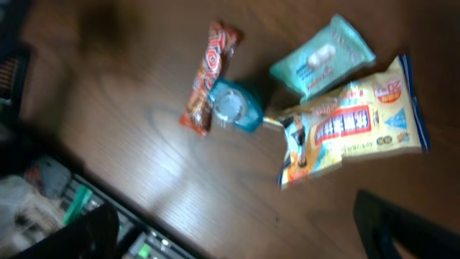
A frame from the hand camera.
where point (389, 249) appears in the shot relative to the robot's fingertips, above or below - Below.
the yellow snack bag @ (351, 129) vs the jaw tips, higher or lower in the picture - Higher.
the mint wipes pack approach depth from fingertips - 11 inches.
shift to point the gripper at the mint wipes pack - Right: 5 inches / up: 1 inch.
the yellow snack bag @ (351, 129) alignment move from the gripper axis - Go 7 inches right and 3 inches down.
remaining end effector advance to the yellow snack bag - 9 inches.
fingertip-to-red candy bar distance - 12 inches.
